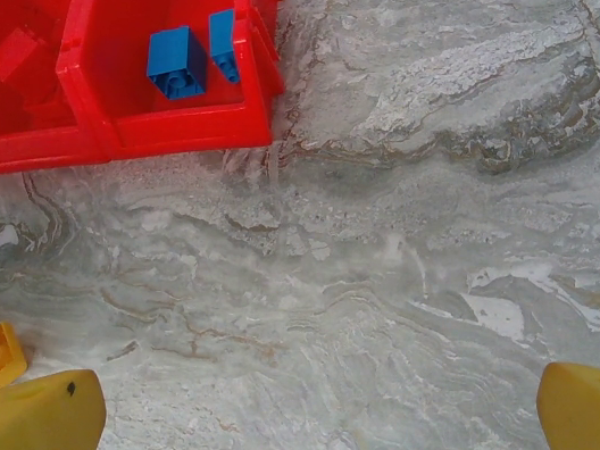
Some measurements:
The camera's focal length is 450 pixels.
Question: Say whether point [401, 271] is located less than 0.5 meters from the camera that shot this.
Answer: Yes.

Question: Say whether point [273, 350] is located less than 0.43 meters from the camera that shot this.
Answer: Yes.

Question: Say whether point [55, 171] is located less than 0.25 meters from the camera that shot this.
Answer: No.

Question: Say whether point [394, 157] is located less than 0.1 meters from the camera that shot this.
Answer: No.

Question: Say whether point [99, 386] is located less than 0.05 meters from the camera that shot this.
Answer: No.

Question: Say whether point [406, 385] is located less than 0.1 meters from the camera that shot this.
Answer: No.

